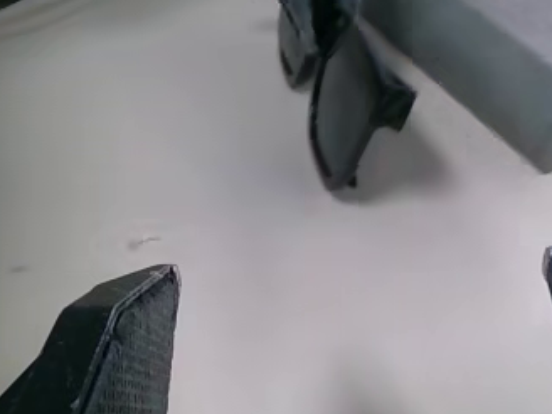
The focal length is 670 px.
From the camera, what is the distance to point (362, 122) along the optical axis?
0.204 metres

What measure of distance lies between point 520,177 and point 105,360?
0.203m

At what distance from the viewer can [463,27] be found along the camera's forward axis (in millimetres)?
256

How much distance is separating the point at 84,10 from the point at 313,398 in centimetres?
24.8

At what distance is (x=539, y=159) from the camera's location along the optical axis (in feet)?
0.778

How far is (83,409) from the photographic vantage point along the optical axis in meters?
0.063

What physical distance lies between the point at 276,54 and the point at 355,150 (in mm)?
110

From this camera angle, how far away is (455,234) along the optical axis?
0.216m

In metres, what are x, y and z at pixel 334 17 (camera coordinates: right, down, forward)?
(0.021, -0.068, 0.243)

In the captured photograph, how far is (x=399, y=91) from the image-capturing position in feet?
0.639

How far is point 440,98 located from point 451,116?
14 mm

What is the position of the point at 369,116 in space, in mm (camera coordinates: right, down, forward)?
(28, -27, 201)

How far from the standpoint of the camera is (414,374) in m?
0.172

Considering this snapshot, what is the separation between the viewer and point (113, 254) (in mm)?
216

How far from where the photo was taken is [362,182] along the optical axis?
0.778ft

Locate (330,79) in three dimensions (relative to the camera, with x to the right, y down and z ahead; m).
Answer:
(0.019, -0.043, 0.228)
